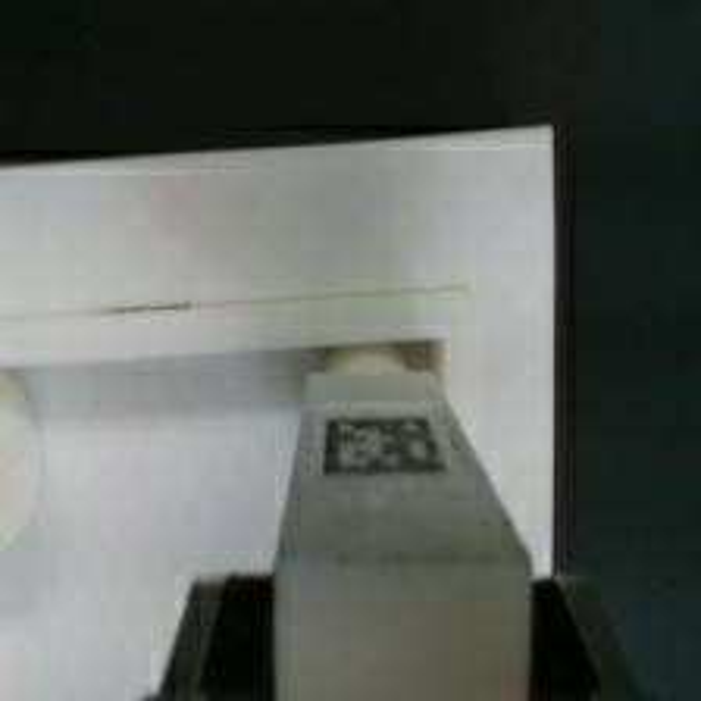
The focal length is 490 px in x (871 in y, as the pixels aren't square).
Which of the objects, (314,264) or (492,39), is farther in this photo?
(492,39)

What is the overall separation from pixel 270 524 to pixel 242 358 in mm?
30

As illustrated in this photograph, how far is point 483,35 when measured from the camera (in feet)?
0.459

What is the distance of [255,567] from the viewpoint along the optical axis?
0.151m

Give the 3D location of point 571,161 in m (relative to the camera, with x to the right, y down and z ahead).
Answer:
(0.062, -0.030, 0.143)

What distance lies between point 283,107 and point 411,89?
0.037m

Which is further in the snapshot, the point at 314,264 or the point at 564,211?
the point at 564,211

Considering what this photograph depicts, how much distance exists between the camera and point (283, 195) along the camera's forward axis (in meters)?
0.115

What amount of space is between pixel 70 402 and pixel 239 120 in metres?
0.068

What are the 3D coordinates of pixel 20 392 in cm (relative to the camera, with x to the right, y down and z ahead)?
(-9.7, 0.8, 14.3)

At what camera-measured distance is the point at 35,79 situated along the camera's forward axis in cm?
14.1

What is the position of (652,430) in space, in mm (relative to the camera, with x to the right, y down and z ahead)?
(90, 15, 150)

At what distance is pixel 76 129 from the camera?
0.465 feet

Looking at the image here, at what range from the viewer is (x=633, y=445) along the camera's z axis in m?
0.151

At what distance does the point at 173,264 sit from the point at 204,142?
0.034 m

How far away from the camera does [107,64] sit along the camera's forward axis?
0.140 metres

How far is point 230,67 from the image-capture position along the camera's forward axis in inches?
5.54

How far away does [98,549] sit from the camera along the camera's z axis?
0.494ft

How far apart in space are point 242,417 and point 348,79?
2.50 inches

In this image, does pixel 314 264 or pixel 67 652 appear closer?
pixel 314 264

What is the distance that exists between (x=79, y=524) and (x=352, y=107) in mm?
108
